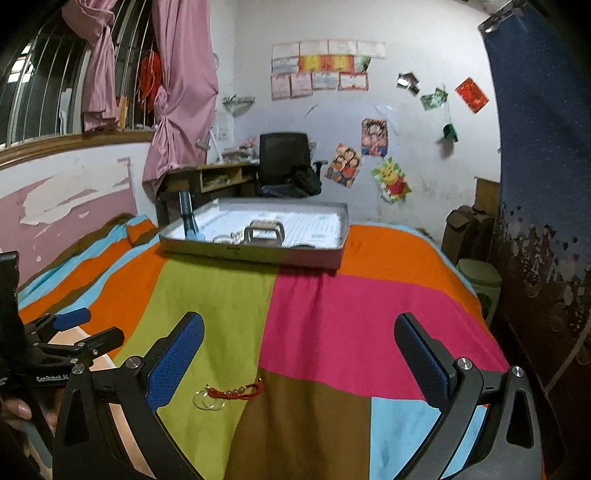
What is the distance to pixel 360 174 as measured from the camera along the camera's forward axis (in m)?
2.025

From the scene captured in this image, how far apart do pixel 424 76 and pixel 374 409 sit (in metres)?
2.536

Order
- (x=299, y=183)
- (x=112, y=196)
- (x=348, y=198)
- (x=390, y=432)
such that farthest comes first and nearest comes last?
(x=348, y=198)
(x=299, y=183)
(x=112, y=196)
(x=390, y=432)

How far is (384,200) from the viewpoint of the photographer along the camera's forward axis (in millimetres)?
2060

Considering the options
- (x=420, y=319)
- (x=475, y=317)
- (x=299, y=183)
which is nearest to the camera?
(x=420, y=319)

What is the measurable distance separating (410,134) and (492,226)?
129.8 cm

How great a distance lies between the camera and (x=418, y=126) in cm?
169.9

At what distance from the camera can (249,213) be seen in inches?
21.88

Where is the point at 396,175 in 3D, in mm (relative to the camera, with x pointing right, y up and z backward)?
(941, 703, -1938)

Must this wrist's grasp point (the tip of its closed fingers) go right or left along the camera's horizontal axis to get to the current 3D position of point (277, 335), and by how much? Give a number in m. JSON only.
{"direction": "left", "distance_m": 0.027}

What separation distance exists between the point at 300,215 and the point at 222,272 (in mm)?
255

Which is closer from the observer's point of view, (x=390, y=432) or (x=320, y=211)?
(x=390, y=432)

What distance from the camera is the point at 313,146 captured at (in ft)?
6.645

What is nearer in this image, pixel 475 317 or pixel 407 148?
pixel 475 317

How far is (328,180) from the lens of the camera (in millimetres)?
2116

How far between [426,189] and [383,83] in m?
1.123

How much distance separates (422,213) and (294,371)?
2.218 meters

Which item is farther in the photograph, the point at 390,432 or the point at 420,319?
the point at 420,319

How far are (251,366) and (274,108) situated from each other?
7.567ft

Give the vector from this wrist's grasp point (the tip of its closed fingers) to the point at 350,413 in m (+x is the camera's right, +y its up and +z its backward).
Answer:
(0.052, -0.127, -0.048)

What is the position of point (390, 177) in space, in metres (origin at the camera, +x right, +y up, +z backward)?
(0.889, 0.686, -1.959)

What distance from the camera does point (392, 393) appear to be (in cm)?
19.3

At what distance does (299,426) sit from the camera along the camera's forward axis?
173 millimetres

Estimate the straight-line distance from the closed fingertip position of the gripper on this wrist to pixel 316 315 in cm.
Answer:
15.7

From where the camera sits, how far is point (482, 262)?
0.873 meters

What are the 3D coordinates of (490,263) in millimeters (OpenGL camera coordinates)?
(1008, -74, -864)

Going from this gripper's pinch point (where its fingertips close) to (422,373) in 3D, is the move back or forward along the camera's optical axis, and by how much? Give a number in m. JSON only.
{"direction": "back", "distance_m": 0.058}
